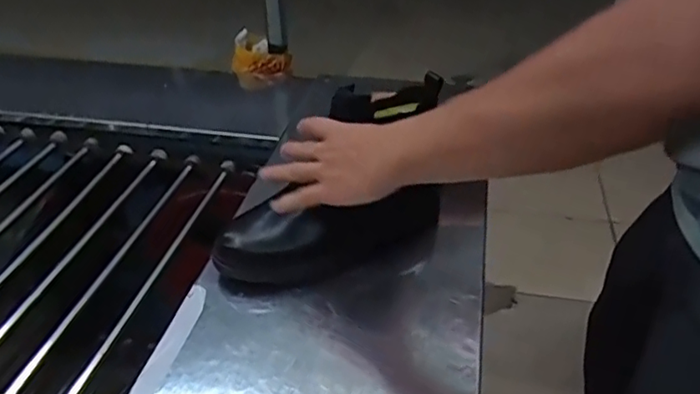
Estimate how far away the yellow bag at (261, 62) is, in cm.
110.0
